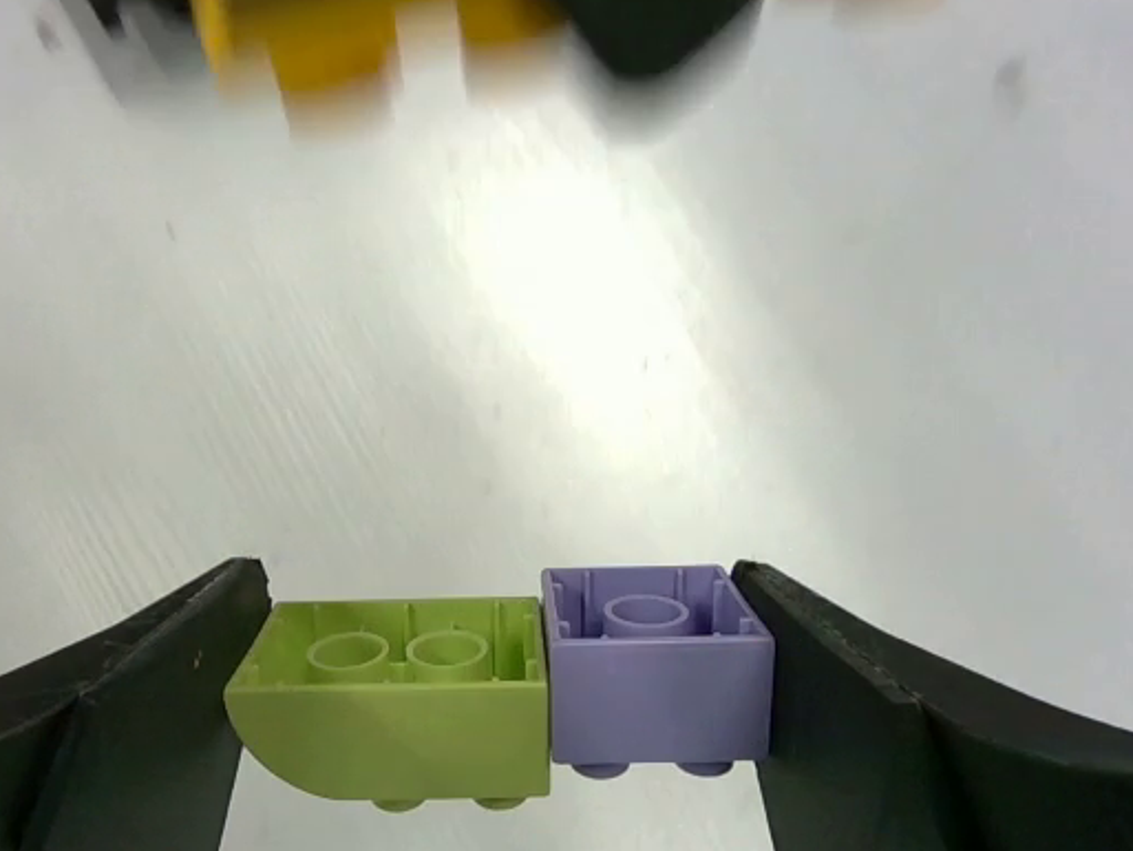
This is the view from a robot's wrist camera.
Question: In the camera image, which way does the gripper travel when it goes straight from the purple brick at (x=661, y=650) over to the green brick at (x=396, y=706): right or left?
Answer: Left.

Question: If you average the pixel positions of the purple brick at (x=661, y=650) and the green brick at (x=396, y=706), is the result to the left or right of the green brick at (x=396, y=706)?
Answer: Right.

